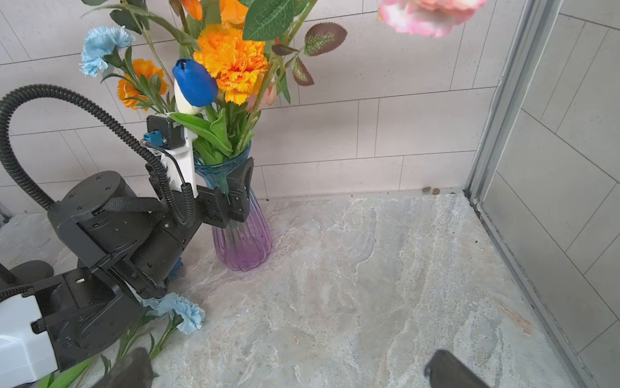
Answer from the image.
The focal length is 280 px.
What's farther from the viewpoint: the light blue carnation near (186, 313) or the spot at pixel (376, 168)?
The spot at pixel (376, 168)

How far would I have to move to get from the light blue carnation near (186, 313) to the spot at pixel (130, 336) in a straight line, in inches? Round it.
About 4 inches

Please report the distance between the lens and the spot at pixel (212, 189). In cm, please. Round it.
About 32 centimetres

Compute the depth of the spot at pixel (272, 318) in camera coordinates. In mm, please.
About 444 millimetres

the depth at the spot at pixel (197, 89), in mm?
About 261 millimetres

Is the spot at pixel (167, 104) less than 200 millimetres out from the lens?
No

